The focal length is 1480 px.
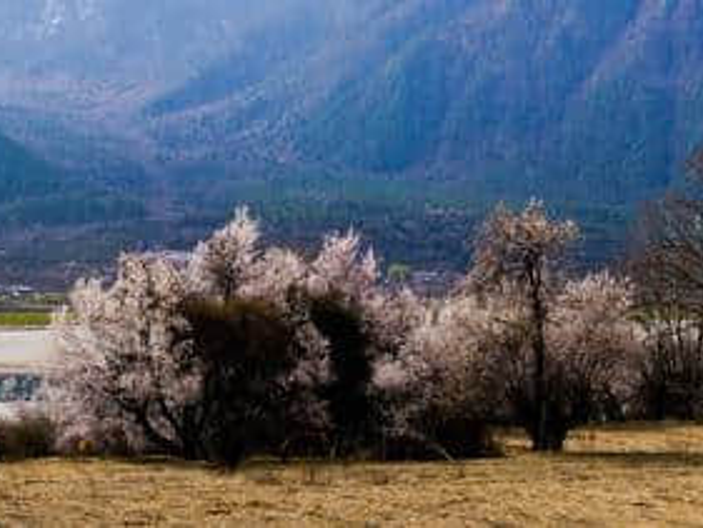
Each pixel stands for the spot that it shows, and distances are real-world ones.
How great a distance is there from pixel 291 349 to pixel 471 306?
5.64 meters

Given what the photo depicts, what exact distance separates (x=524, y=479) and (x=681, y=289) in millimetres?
12608

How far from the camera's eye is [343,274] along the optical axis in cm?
4877

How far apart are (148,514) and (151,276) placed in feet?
61.2

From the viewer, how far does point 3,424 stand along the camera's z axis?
49160 mm

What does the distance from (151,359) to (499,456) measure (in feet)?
33.5

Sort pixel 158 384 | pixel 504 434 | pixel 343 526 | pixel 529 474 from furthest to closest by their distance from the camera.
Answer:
1. pixel 504 434
2. pixel 158 384
3. pixel 529 474
4. pixel 343 526

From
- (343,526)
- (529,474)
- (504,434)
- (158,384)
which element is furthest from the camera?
(504,434)

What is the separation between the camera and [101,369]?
43.3 metres

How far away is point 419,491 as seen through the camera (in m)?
28.7

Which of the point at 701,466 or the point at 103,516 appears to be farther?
the point at 701,466

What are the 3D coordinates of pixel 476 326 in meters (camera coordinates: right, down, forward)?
(3.74, 1.87, 44.32)

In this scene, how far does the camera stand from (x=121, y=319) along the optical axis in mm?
42697

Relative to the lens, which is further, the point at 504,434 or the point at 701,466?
the point at 504,434

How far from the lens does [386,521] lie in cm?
2387

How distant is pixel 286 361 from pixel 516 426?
542 inches

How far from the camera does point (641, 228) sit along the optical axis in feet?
146

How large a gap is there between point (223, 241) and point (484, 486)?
19914 millimetres

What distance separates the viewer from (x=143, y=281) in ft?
140

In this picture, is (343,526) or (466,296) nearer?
(343,526)

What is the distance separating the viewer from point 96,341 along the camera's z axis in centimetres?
4336

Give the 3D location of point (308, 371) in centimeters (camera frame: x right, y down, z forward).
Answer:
(-129, 327, 4525)

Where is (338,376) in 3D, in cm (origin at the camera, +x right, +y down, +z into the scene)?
(-39, 352, 4640)
